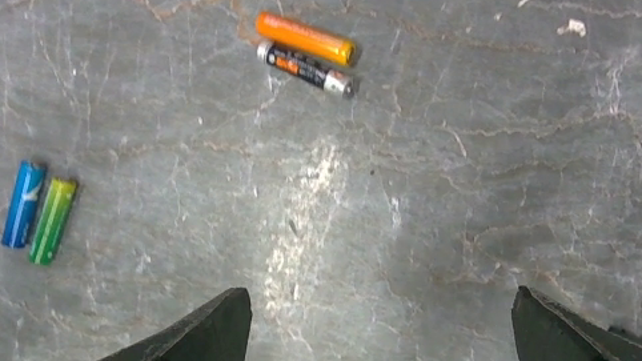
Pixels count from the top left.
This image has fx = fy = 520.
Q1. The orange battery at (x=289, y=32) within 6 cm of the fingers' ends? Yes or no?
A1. No

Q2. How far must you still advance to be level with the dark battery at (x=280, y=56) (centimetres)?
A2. Roughly 11.8 cm.

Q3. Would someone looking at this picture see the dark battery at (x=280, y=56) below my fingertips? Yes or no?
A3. No.

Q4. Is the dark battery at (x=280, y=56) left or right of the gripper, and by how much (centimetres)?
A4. It's 4.1 cm left.

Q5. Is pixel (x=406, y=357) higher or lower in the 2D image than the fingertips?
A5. Pixel (x=406, y=357) is lower in the 2D image.

